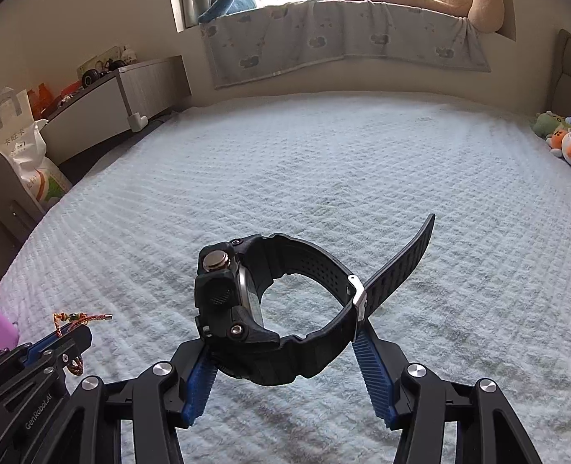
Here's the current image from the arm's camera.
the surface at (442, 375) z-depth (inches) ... 5.3
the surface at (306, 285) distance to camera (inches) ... 8.5
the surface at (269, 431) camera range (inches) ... 5.0
